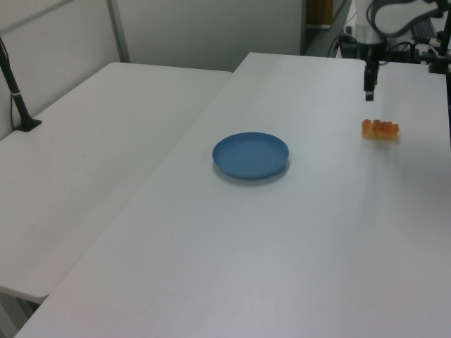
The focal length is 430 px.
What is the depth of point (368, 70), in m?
1.165
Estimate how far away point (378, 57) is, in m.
1.152
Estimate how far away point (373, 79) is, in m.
1.156
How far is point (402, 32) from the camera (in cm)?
98.0
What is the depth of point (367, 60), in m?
1.163
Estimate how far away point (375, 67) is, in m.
1.187
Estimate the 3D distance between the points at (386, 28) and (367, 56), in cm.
17.6
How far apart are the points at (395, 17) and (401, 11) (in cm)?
1.7
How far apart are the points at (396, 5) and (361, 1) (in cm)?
13.7
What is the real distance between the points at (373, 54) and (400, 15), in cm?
19.8
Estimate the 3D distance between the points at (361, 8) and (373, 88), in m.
0.214
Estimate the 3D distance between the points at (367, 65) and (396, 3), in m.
0.239
